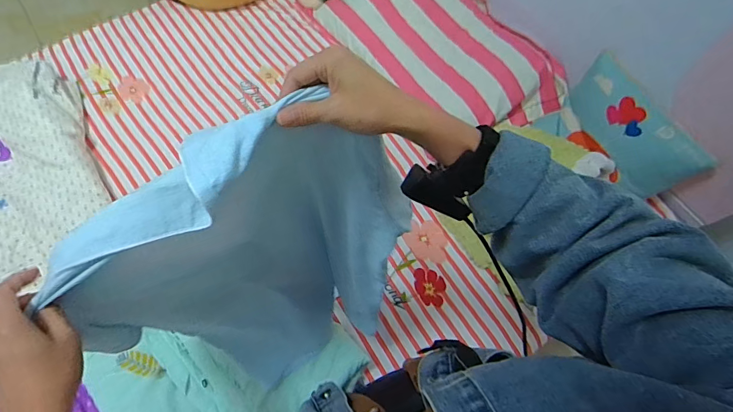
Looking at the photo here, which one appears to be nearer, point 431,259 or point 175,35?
point 431,259

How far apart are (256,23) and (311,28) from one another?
181 mm

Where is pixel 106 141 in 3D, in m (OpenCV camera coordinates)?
(-0.721, -0.179, 1.144)

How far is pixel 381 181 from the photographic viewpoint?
1.472 ft

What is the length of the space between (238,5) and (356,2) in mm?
396

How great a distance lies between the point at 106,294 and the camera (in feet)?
1.34

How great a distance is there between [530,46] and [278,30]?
77.2 cm

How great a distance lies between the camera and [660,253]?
0.32 meters

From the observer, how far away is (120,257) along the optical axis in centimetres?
37.7

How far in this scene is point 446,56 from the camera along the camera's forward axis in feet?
3.87

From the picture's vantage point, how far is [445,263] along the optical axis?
3.413 feet

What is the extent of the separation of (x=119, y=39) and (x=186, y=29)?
0.682 ft

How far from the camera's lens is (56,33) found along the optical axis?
6.104 ft

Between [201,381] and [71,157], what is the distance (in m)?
0.66

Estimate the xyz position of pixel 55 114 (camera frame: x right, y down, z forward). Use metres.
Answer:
(-0.808, -0.238, 1.072)

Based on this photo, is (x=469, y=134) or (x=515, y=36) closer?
(x=469, y=134)

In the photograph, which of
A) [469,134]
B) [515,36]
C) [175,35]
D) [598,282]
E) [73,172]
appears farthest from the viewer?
[175,35]

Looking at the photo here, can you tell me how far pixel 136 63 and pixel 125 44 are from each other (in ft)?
0.28

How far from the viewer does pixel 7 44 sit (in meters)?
1.86

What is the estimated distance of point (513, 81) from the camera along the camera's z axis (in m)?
1.16

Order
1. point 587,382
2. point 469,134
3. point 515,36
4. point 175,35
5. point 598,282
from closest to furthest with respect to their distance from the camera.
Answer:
point 587,382, point 598,282, point 469,134, point 515,36, point 175,35

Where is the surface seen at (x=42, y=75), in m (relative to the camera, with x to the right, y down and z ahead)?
(-0.865, -0.348, 1.103)

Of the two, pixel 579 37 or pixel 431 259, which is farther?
pixel 579 37
